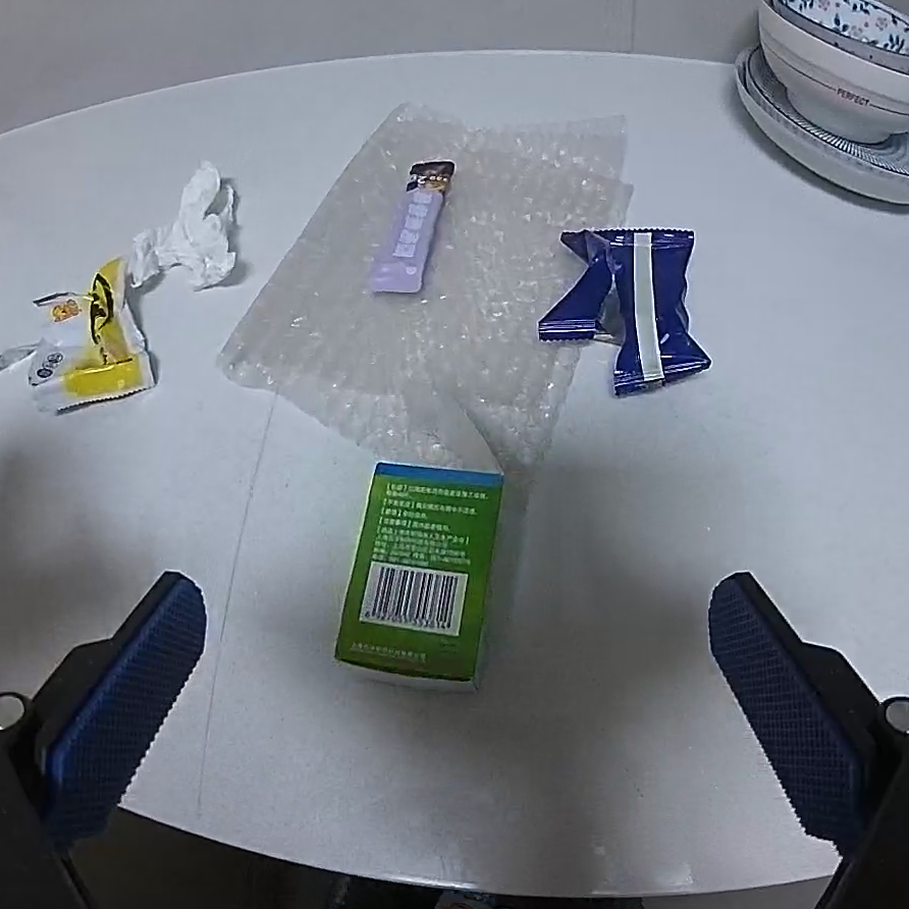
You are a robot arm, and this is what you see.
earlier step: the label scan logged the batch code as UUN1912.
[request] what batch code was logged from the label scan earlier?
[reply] the batch code logged was UUN1912.
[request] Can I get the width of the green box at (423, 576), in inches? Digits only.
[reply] 2
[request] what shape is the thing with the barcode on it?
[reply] it's a rectangular box.
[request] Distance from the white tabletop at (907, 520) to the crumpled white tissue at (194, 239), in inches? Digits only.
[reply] 17
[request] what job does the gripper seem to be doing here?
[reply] clearing rubbish off a table
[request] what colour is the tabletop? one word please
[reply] white
